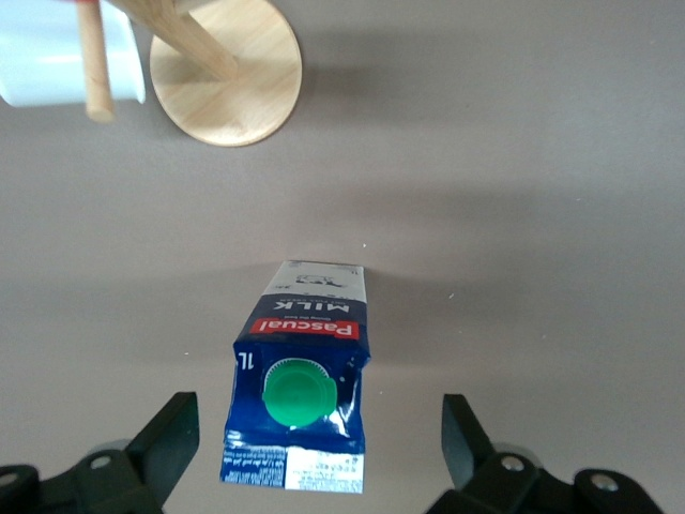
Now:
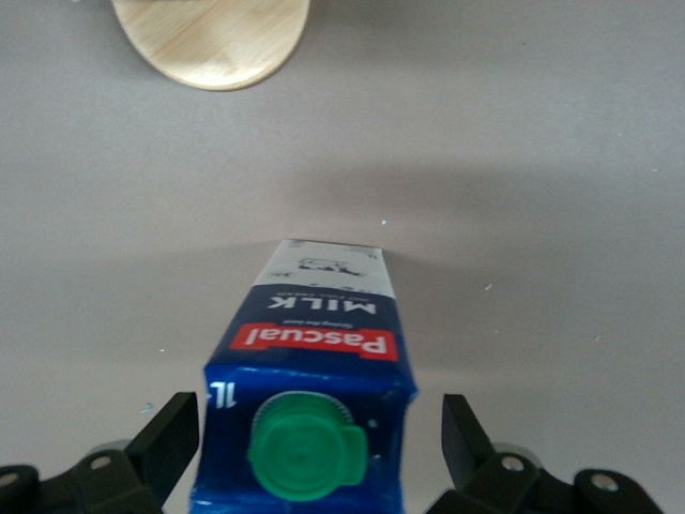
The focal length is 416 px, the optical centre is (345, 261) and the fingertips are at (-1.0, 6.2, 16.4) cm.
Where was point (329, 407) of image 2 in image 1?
[314, 367]
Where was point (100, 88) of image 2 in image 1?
[141, 147]
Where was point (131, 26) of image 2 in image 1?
[166, 102]
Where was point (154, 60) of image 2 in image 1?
[184, 126]
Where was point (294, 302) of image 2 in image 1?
[292, 305]
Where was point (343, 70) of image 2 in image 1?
[328, 129]
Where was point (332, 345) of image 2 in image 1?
[316, 330]
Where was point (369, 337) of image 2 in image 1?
[341, 325]
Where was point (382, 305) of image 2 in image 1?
[355, 306]
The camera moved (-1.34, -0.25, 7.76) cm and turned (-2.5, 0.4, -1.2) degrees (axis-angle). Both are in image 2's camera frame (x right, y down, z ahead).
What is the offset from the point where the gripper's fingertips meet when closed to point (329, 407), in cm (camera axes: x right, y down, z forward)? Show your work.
In image 1: (314, 367)
Lens distortion: small
With the camera's turn undone = (314, 367) rotated by (2.5, -0.4, 1.2) degrees = (309, 347)
Disparity in y = 347 - 407 = -60 px
Pixels from centre = 347 - 261 = 86 px
Depth = (focal length * move down - pixels from centre * move ahead) / disparity = (416 * (-0.25) - 86 * 7.76) / (-60) = (-104 - 667.36) / (-60) = -771.36 / (-60) = 12.9 cm
Right of the camera = (x - centre x) * depth / focal length = (329 - 345) * 12.9 / 416 = -0.5 cm
Down from the camera = (y - centre y) * depth / focal length = (407 - 261) * 12.9 / 416 = 4.5 cm
Offset = (right, down, depth) - fingertips = (-0.5, 4.5, 12.9) - (-1.0, 6.2, 16.4) = (0.5, -1.7, -3.5) cm
Between the fingers? no
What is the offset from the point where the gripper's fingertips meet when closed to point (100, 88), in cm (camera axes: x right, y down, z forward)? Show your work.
In image 1: (141, 147)
Lens distortion: small
With the camera's turn undone = (141, 147) rotated by (2.5, -0.4, 1.2) degrees = (137, 122)
Disparity in x = 137 - 100 = 37 px
Pixels from centre = 137 - 345 = -208 px
Depth = (focal length * move right - pixels from centre * move ahead) / disparity = (416 * (-1.34) - (-208) * 7.76) / 37 = (-557.44 - (-1614.08)) / 37 = 1056.64 / 37 = 28.6 cm
Right of the camera: about -17.1 cm
Down from the camera: about -12.1 cm
Offset = (right, down, depth) - fingertips = (-17.1, -12.1, 28.6) - (-1.0, 6.2, 16.4) = (-16.1, -18.3, 12.2) cm
Between the fingers? no
